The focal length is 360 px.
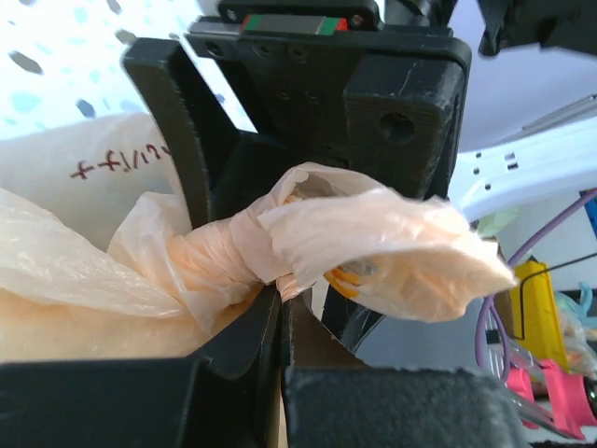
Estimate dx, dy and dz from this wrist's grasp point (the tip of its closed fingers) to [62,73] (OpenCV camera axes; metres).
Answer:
(-0.180, -0.144, 0.132)

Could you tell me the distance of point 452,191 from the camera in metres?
0.344

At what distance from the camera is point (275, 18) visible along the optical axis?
9.7 centimetres

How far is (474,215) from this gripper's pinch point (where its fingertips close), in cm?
26.7

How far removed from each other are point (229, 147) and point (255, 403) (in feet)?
0.324

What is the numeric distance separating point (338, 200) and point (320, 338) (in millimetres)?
37

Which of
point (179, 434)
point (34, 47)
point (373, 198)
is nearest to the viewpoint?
point (179, 434)

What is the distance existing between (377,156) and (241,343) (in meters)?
0.056

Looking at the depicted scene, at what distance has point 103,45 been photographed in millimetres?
314

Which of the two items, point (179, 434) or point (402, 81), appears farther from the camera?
point (402, 81)

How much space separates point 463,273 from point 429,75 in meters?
0.055

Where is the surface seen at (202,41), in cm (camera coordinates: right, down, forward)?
(-3.2, -5.8, 11.2)

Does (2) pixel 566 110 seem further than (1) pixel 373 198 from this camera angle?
Yes

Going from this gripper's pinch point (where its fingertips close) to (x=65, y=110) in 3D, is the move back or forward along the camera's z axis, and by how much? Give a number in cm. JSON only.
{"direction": "forward", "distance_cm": 12.5}

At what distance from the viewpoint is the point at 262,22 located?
97 mm

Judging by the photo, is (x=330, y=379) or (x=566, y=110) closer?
(x=330, y=379)

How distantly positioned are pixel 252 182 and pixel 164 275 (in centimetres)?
4.7

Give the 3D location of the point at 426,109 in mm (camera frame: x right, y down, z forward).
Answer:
(25, -24, 73)

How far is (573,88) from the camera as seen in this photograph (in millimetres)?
575

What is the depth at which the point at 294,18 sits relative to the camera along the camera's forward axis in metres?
0.094

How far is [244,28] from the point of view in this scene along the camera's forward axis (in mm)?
98

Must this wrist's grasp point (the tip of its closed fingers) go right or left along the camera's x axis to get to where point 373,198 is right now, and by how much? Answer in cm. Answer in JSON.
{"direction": "right", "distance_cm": 2.7}

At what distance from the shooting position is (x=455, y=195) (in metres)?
0.342

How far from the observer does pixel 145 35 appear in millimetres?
353

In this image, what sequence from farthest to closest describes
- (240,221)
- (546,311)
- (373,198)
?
(546,311) → (240,221) → (373,198)

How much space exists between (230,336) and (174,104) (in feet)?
0.229

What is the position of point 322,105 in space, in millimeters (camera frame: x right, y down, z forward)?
(5, -36, 107)
